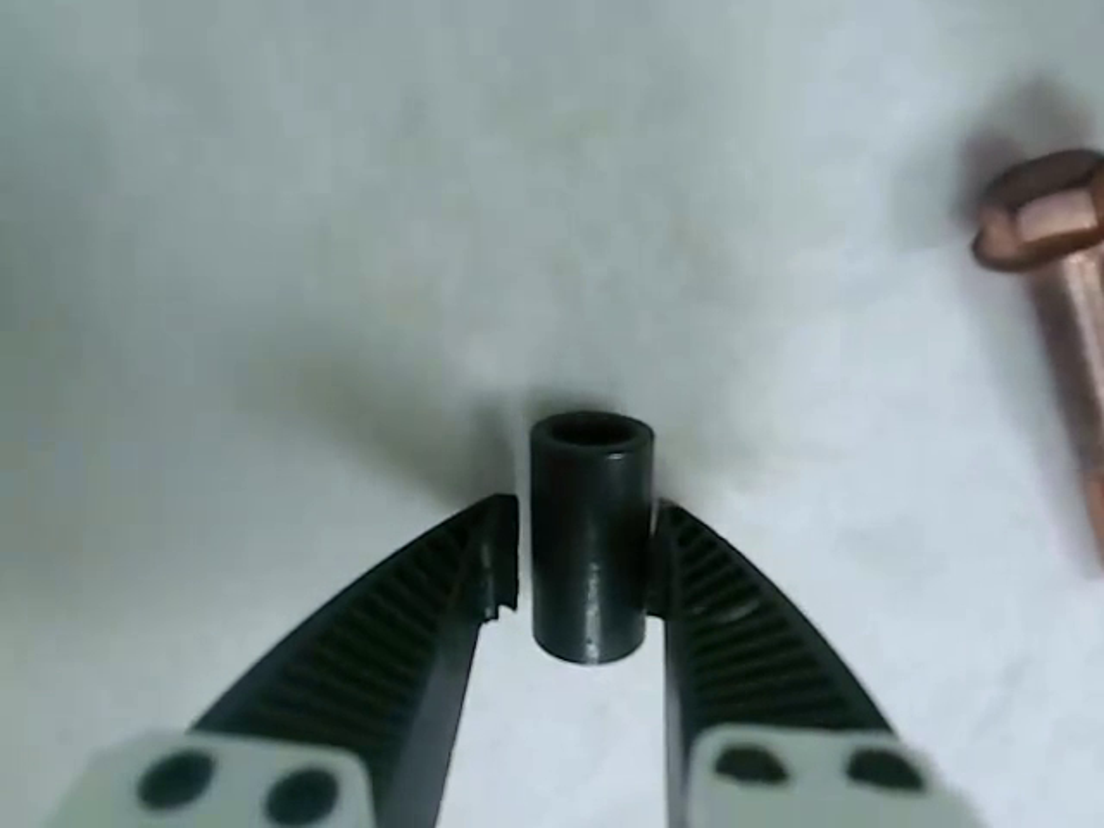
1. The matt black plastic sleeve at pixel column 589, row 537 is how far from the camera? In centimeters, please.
11 cm.
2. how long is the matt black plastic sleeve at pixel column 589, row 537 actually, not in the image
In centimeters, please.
4 cm.
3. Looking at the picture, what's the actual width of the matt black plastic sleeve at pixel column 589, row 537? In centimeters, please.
2 cm.
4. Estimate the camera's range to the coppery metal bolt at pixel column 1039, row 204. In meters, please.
0.10 m.
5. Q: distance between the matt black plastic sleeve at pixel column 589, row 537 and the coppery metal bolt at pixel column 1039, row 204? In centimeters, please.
7 cm.
